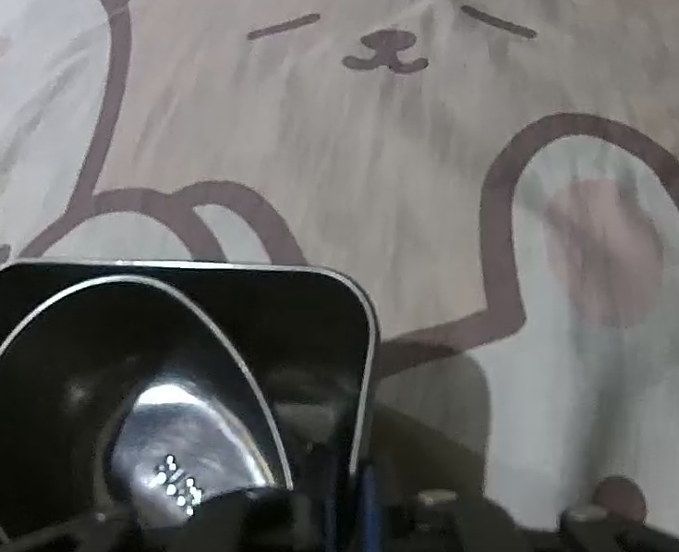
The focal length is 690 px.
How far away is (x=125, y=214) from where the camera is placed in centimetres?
27.1

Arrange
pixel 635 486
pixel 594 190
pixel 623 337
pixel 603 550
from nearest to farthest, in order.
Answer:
1. pixel 603 550
2. pixel 635 486
3. pixel 623 337
4. pixel 594 190

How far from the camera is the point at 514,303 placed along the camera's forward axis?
0.217m

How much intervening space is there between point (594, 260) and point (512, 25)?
12.6 cm

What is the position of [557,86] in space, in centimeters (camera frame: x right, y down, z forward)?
(8.8, -7.8, 26.3)

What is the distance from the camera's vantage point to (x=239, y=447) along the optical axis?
18.3cm

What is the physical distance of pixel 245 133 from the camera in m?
0.280

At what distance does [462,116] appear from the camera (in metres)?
0.263

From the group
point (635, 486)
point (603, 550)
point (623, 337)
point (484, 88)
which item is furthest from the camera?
point (484, 88)

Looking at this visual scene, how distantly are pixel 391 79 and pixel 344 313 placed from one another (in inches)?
5.76

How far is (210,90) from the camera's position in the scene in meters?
0.299

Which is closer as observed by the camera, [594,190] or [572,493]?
[572,493]

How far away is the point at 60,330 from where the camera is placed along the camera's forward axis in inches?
7.29

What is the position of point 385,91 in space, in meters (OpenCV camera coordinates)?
(0.019, -0.077, 0.278)

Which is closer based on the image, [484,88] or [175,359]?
[175,359]

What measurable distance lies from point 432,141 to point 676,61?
0.382ft

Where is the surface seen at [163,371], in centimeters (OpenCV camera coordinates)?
(-5.1, 2.7, 19.3)

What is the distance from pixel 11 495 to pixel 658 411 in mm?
192

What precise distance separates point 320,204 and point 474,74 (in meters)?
0.088

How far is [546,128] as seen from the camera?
0.829 ft

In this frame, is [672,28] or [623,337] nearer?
[623,337]

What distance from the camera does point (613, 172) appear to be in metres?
0.237

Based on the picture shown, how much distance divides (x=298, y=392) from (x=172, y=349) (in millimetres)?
37
